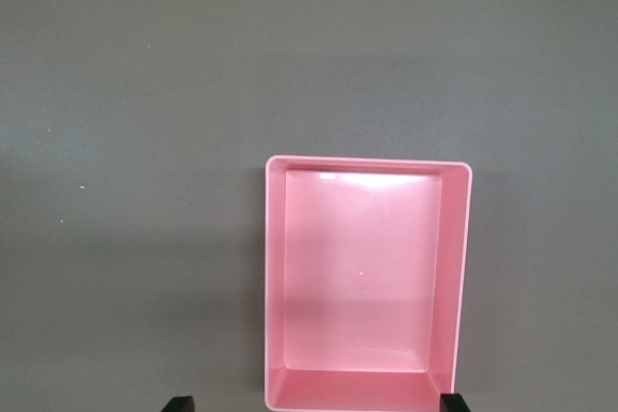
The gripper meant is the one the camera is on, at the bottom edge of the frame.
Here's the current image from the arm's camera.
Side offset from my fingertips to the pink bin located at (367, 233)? Best guess: 4.7 cm right.
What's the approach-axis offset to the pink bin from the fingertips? Looks like 43.6 cm.
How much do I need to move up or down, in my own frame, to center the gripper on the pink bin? Looks like 3.4 cm up.
